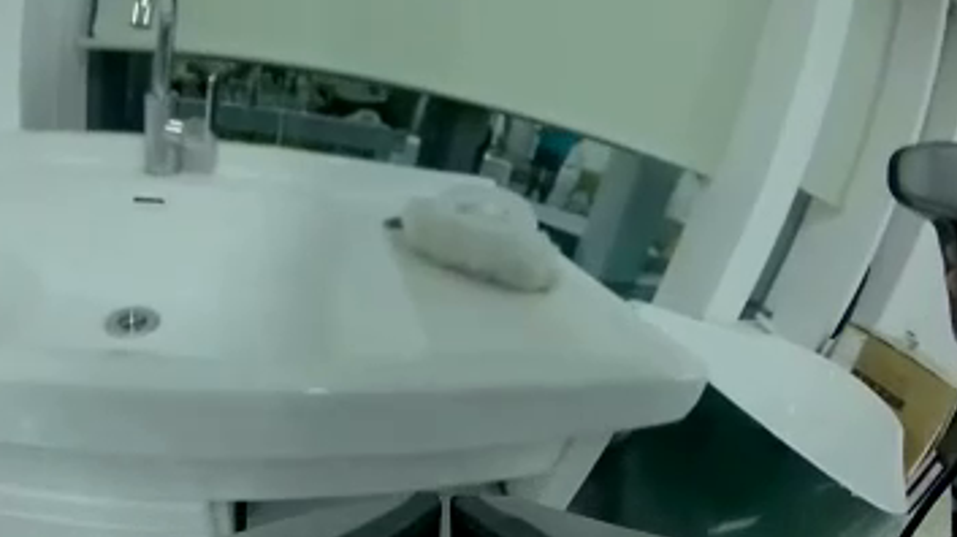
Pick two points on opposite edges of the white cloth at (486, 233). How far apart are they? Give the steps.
Physical size ≈ 17.1 cm
Edge pixels: (406, 206), (557, 257)
Apparent size = √((557 - 406)² + (257 - 206)²) = 159 px
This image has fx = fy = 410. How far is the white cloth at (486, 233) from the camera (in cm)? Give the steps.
Depth = focal length · physical size / apparent size = 410 · 17.1 / 159 = 44.1 cm
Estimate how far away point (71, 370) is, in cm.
14.8
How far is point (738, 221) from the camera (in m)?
1.019
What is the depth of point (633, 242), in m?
1.497
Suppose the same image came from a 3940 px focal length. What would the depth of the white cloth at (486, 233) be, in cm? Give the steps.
Depth = focal length · physical size / apparent size = 3940 · 17.1 / 159 = 423.7 cm
